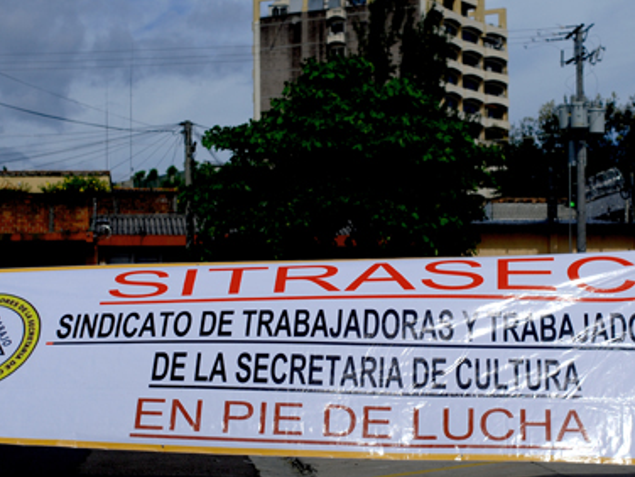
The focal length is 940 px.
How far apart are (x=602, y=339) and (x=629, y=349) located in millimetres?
190

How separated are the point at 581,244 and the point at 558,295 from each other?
19966 millimetres

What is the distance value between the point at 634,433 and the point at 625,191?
39006 millimetres

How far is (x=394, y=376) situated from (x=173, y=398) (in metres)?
1.53

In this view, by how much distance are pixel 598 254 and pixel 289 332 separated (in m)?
2.32

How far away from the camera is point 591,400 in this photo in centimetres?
612

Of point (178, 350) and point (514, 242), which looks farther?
point (514, 242)

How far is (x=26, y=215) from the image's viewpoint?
45095mm

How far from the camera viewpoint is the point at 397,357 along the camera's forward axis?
6.41 metres

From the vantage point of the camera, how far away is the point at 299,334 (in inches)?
259

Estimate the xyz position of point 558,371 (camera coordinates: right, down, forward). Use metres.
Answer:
(1.62, 0.89, 6.23)

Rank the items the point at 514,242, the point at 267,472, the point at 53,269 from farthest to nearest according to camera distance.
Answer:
the point at 514,242 > the point at 267,472 > the point at 53,269

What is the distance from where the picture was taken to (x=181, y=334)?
6.72 metres

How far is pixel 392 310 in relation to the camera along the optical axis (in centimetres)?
660

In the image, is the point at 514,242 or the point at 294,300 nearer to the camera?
the point at 294,300

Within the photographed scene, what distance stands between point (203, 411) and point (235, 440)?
31 centimetres

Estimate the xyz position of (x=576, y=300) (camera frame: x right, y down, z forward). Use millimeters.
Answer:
(1817, 431, 6485)

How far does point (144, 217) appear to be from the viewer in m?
44.3

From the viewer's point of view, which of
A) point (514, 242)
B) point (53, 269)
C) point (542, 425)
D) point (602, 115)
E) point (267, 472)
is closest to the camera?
point (542, 425)

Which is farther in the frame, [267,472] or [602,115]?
[602,115]

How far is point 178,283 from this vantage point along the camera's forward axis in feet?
23.2

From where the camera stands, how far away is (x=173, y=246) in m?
43.4

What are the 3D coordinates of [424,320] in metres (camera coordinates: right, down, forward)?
(0.75, 0.57, 6.53)
